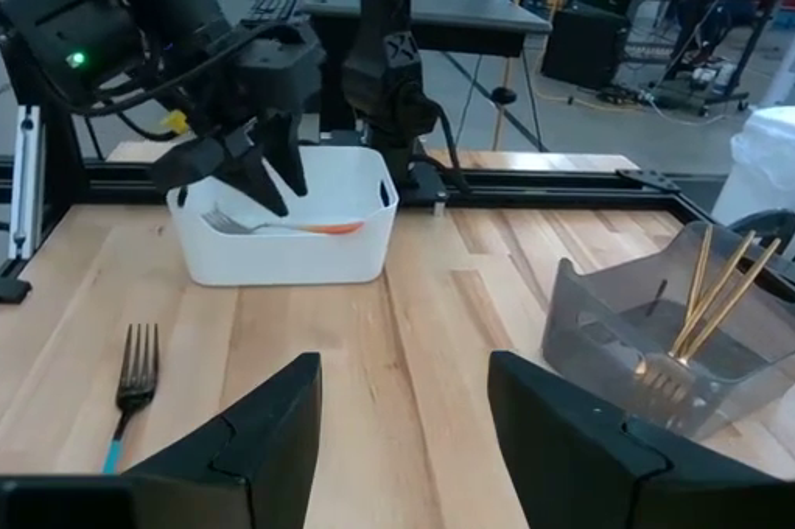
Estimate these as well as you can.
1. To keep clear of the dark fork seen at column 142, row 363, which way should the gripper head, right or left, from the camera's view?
Right
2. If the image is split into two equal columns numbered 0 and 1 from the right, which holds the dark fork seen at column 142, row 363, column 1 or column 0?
Column 1
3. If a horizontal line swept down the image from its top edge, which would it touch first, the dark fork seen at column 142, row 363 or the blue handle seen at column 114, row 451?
The dark fork
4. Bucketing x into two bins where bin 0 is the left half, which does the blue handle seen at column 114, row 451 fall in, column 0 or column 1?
Column 0
